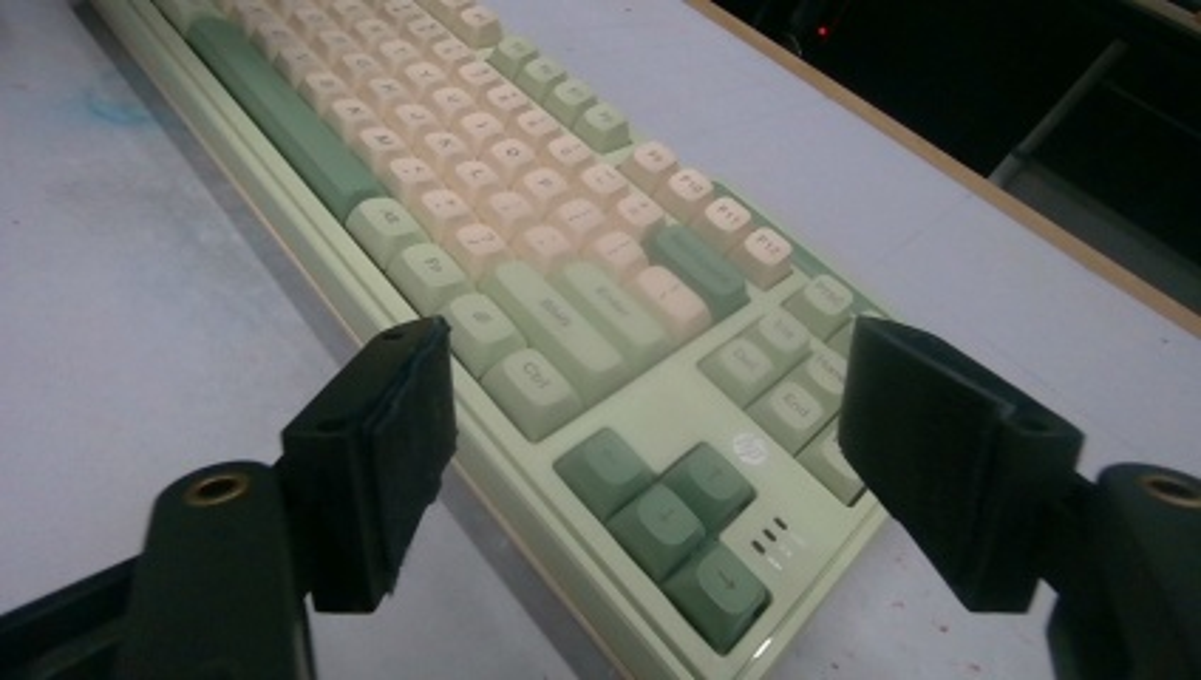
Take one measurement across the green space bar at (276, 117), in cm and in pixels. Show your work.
Physical size ≈ 1.6 cm
Edges: (263, 128), (298, 99)
Size in pixels = √((298 - 263)² + (128 - 99)²) = 45 px
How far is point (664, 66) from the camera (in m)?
0.40
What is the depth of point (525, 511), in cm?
14.8
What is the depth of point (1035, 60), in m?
1.35
